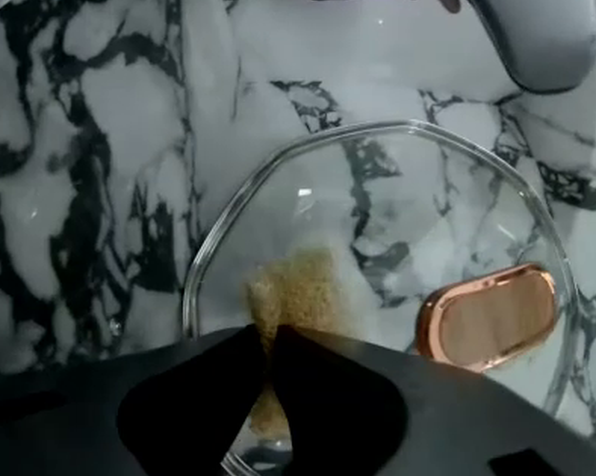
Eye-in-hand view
- how much farther is the surface at (330,138) compared to the surface at (133,310)
Answer in a sentence.
- My estimate is 3.7 in.
- the depth at the lid at (415,209)? Tell me briefly.
- Approximately 6.5 in.
- What's the range from the camera to the surface at (279,109)? Answer in a sentence.
- The surface at (279,109) sits about 7.9 in away.
- depth from camera for the surface at (277,11)
Tell me briefly.
- Looks like 5.5 in.
- farther from camera: the surface at (93,374) or the surface at (274,123)? Answer in a sentence.
- That's the surface at (274,123).
- Depth reading at the surface at (117,221)? Tell me briefly.
- Depth: 3.1 in.
- Could you tell me how far apart the lid at (415,209) and the surface at (330,138) really are? Tell me briefly.
- About 3.6 in, straight-line.
